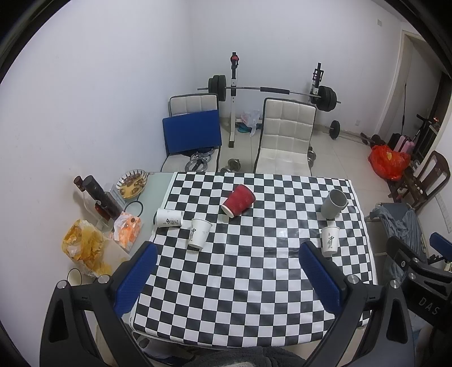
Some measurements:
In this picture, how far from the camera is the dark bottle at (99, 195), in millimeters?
About 492mm
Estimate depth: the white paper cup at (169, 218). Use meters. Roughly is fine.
About 0.59m
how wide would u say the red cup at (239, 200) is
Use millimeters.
About 83mm
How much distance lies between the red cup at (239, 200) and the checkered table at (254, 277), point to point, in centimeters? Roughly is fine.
About 27cm
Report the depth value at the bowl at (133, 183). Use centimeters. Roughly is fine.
About 75cm
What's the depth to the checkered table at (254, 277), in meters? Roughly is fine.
About 0.51m
